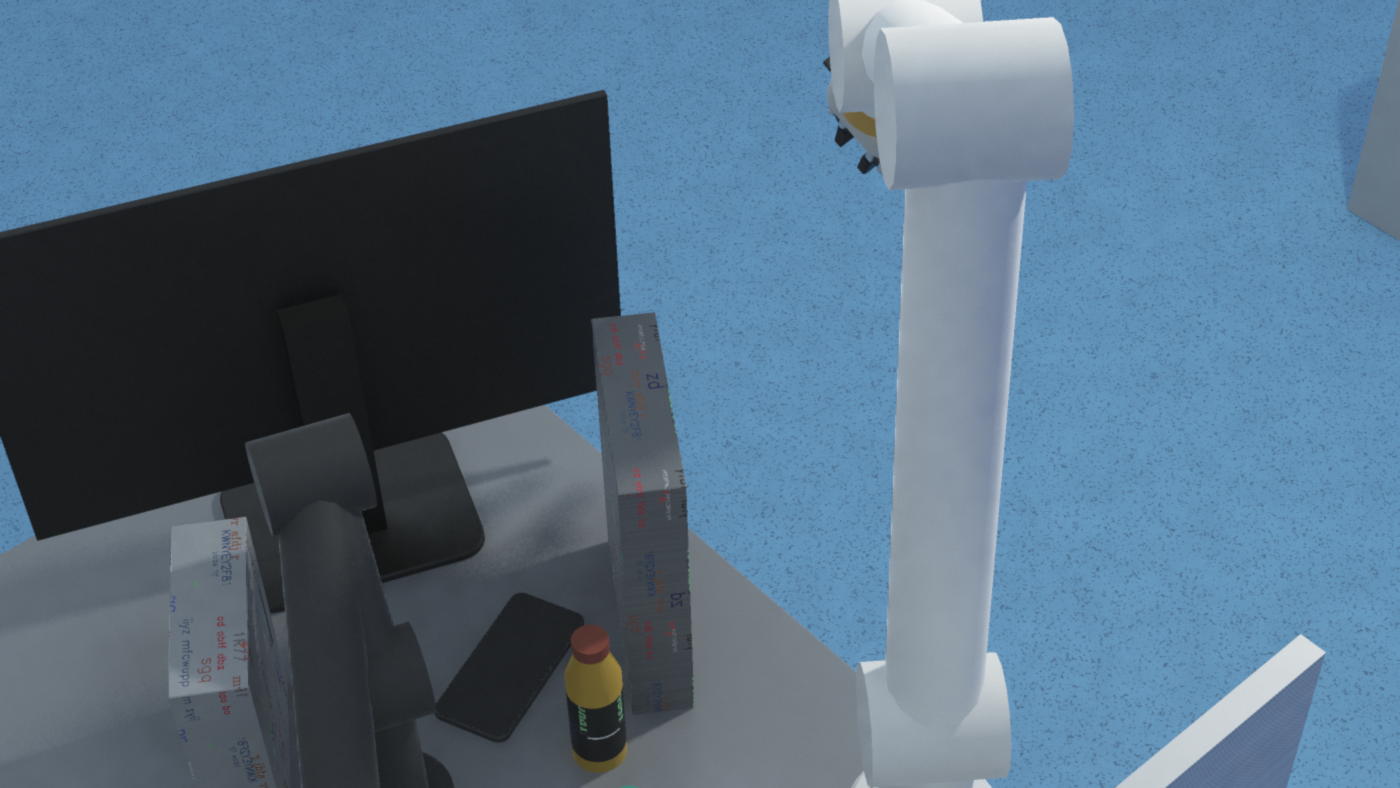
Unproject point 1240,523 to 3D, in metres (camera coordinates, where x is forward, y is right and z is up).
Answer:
(3.130, 0.765, -0.183)

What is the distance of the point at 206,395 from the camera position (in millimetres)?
1873

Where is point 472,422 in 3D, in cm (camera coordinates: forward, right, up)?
(200.5, -20.6, -2.6)

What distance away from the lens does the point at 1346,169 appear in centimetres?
367.5

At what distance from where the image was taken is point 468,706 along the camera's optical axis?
188.0 centimetres

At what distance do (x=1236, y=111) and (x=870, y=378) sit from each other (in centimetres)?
91.8

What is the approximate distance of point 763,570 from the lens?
308.6 cm

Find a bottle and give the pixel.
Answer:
(595, 702)

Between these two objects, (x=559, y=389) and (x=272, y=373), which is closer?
(x=272, y=373)

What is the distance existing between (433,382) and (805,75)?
2051mm

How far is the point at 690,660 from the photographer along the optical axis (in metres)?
1.838

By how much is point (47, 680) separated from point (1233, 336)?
6.744 ft

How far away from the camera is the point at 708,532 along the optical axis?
10.296ft

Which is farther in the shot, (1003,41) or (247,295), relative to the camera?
(247,295)

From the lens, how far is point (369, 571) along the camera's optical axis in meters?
1.660

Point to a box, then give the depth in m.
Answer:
[645, 511], 1.700 m

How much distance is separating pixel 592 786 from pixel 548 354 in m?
0.393

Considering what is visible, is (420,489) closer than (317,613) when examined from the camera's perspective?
No

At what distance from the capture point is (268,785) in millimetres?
1728
